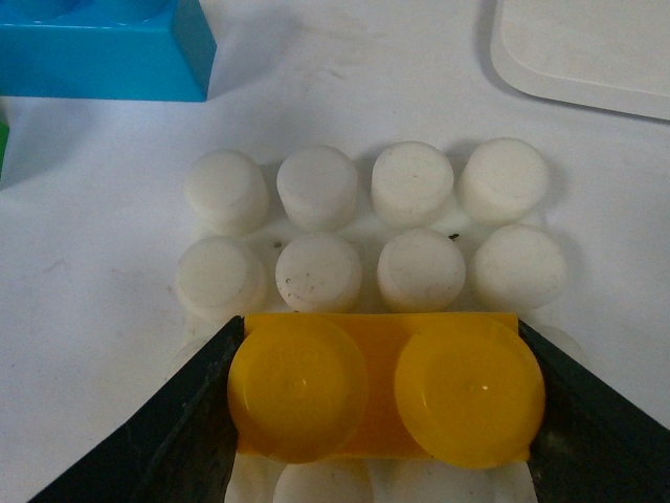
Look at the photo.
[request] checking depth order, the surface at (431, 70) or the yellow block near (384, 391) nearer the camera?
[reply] The yellow block near (384, 391).
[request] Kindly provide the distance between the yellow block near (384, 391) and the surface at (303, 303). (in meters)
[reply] 0.044 m.
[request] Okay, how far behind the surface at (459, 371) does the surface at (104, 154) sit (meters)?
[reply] 0.096 m.
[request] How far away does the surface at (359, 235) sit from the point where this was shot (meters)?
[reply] 0.146 m.
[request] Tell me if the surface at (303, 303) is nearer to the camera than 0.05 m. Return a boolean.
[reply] False
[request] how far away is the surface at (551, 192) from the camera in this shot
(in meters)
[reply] 0.157 m.
